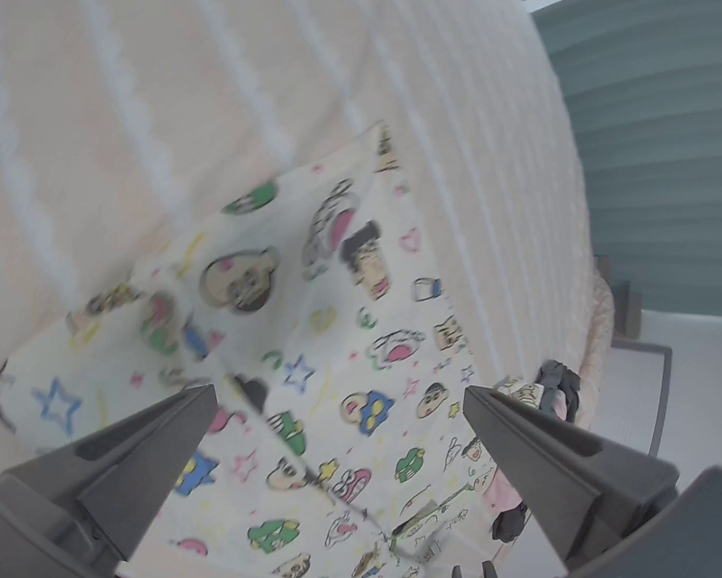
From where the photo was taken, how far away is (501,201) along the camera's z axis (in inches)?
14.73

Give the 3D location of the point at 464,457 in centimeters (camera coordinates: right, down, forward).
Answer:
(16.1, 26.2, 37.6)

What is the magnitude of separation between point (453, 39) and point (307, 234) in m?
0.37

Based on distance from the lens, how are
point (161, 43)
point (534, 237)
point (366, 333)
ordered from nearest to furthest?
point (161, 43)
point (366, 333)
point (534, 237)

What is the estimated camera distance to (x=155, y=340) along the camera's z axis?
12.0 centimetres

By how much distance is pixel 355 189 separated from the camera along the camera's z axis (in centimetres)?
18.9

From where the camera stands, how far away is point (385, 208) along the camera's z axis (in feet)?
0.75

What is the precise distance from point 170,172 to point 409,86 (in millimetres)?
245

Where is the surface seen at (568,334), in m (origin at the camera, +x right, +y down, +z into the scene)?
(0.654, 0.155, 0.744)

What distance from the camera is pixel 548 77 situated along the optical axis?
2.013ft

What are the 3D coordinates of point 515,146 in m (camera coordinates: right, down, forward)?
(0.278, -0.243, 0.406)

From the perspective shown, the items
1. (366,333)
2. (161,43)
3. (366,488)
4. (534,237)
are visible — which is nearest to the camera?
(161,43)

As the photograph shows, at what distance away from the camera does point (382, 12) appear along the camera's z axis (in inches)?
8.07

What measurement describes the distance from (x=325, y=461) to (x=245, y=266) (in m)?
0.17

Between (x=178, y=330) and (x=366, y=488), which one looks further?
(x=366, y=488)

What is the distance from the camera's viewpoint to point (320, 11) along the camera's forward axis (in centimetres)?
16.4

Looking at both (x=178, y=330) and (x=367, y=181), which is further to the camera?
(x=367, y=181)

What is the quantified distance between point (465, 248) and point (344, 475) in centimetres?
27.5

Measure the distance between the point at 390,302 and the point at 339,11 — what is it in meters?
0.28

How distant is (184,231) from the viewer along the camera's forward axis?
5.26 inches

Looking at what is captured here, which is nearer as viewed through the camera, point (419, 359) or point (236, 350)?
point (236, 350)

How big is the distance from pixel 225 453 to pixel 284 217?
6.26 inches

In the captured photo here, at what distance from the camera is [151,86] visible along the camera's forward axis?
0.11 m
